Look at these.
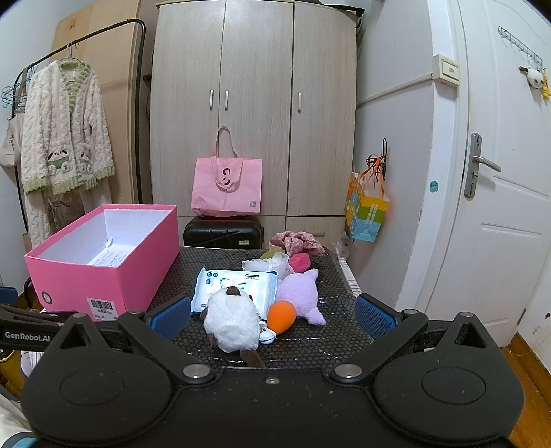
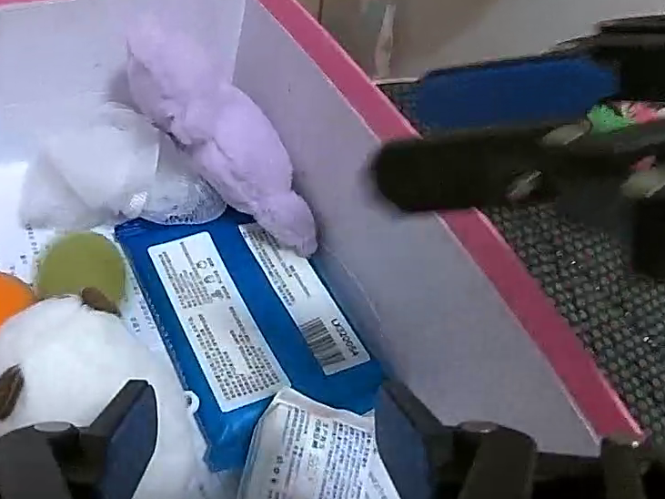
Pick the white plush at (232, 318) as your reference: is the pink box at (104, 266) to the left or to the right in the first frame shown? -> left
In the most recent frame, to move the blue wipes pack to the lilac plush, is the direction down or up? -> up
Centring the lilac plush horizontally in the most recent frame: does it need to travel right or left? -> right
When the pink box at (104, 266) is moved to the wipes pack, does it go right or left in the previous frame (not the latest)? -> right
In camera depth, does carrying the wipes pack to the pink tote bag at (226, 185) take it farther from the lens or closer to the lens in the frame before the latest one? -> farther
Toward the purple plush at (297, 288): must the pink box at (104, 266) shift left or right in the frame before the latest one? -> right
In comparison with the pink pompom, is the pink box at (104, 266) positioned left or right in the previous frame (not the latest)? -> left
